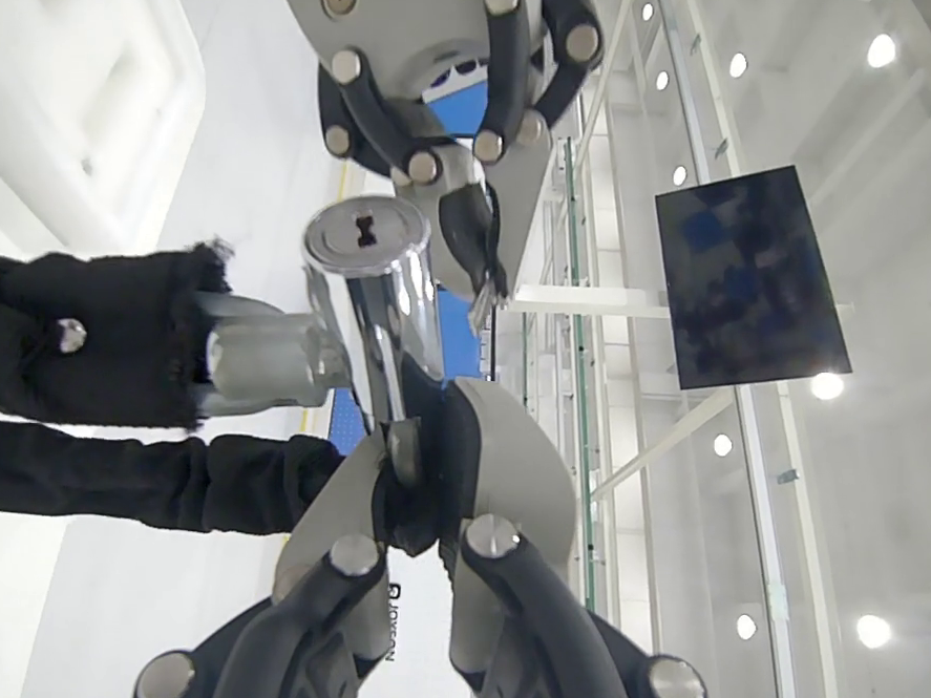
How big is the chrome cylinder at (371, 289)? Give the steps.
Real span ≈ 4.1 cm
Endpoints: (362, 197), (386, 423)
Apparent span = sqrt((386 - 362)^2 + (423 - 197)^2) = 227 px
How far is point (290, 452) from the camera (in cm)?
16.7
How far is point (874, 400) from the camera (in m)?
3.510
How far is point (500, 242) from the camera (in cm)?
15.8
